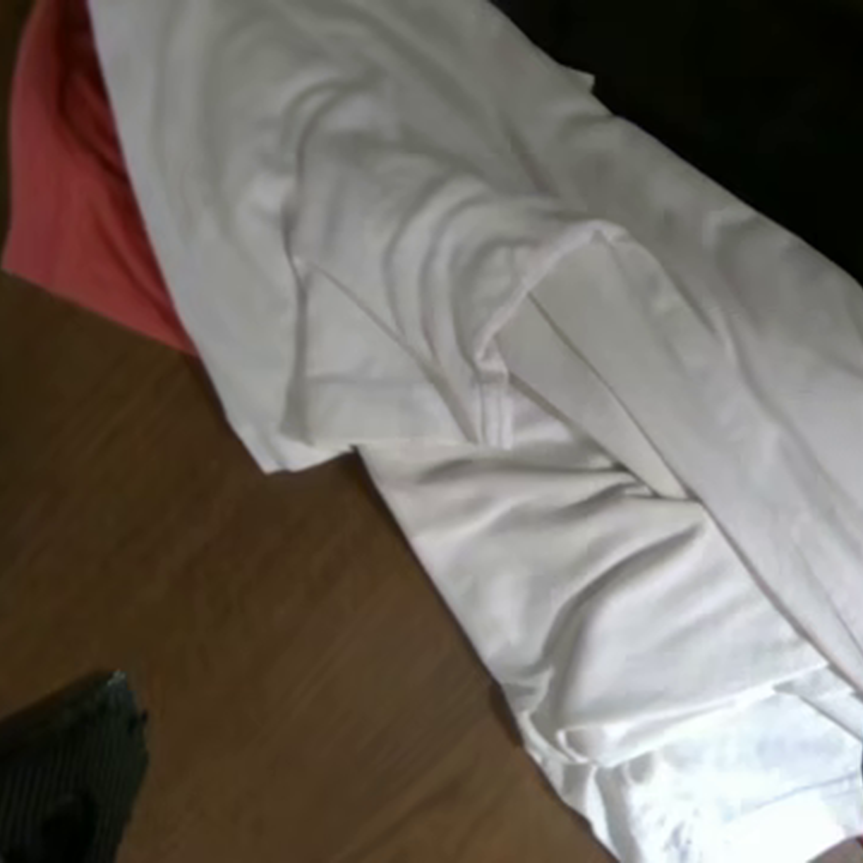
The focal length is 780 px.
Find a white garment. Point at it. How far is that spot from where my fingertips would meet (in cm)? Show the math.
Where the fingertips would meet: pixel (502, 714), depth ≈ 9.5 cm
White garment: pixel (741, 518), depth ≈ 27.9 cm
Forward = object depth - fingertip depth = 27.9 - 9.5 = 18.4 cm
Right of the fingertips ≈ 8.6 cm
Down from the fingertips ≈ -0.2 cm
Distance = √(forward² + right² + down²) = √(18.4² + 8.6² + (-0.2)²) = 20.3 cm
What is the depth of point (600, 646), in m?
0.281
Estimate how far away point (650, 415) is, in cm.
27.5
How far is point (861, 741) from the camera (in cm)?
29.8
